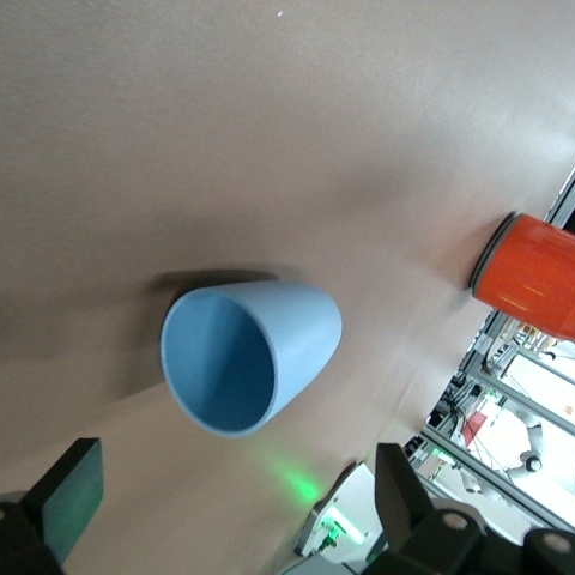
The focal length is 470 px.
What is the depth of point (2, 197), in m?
0.154
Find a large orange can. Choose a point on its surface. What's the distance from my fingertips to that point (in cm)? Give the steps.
Where the fingertips would meet: at (239, 468), depth ≈ 16.4 cm
Large orange can: at (554, 280), depth ≈ 74.8 cm
Ahead = object depth - fingertip depth = 74.8 - 16.4 = 58.4 cm
Right of the fingertips ≈ 47.4 cm
Down from the fingertips ≈ -8.1 cm
Total distance = √(ahead² + right² + down²) = √(58.4² + 47.4² + (-8.1)²) = 75.7 cm
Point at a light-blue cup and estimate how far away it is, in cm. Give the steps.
Position in the image: (244, 346)
Edge pixels: (178, 402), (304, 285)
Apparent span = √((304 - 178)² + (402 - 285)²) = 172 px
Real span ≈ 10.2 cm
Distance = focal length × real span / apparent span = 470 × 10.2 / 172 = 27.9 cm
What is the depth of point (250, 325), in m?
0.300
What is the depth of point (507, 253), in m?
0.785
